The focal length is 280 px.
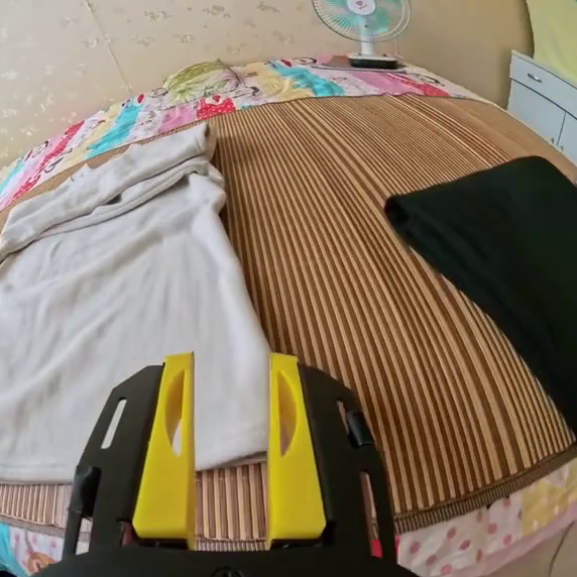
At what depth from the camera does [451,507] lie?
15.7cm

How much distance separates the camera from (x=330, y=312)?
27.6cm

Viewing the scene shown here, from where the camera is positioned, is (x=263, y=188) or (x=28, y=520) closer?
(x=28, y=520)

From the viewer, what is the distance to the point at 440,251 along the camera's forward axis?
29.8cm

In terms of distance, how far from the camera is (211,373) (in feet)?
0.738

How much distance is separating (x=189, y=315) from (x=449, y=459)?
26.7cm

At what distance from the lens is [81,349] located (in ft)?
0.818

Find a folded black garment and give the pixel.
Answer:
(550, 283)

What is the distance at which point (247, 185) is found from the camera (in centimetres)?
44.5

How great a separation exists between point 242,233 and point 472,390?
30.8cm

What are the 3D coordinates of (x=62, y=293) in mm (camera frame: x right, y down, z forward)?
(-298, -12, 303)

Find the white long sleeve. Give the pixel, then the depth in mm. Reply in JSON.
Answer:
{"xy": [115, 314], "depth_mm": 276}

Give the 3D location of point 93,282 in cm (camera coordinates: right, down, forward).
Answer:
(-24.6, -2.0, 31.0)

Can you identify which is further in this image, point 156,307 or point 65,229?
point 65,229

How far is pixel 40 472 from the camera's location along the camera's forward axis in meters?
0.163

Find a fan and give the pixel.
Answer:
[358,7]

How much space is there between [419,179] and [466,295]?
235 mm

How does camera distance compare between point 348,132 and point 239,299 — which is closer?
point 239,299

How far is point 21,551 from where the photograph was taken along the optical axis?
10.7cm

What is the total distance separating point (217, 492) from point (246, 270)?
0.753 ft
